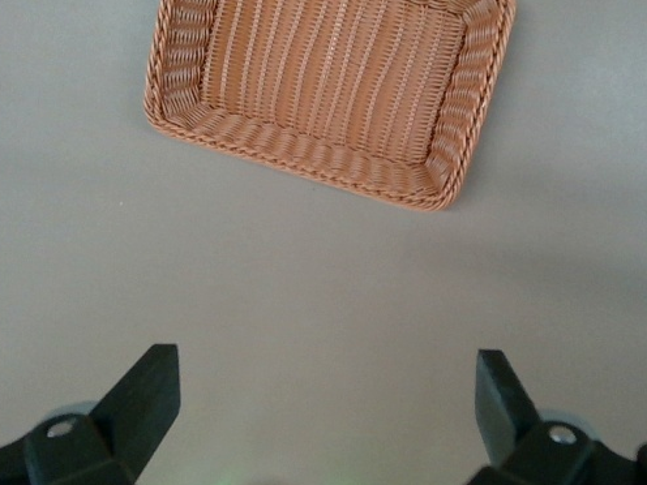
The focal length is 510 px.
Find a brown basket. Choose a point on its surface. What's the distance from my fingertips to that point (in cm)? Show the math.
Where the fingertips would meet: pixel (328, 376), depth ≈ 16.4 cm
Brown basket: pixel (331, 55), depth ≈ 56.3 cm
Ahead = object depth - fingertip depth = 56.3 - 16.4 = 39.9 cm
Right of the fingertips ≈ -2.1 cm
Down from the fingertips ≈ -20.7 cm
Distance = √(ahead² + right² + down²) = √(39.9² + (-2.1)² + (-20.7)²) = 45.0 cm
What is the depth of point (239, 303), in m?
0.625
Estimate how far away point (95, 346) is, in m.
0.646
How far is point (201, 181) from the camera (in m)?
0.599
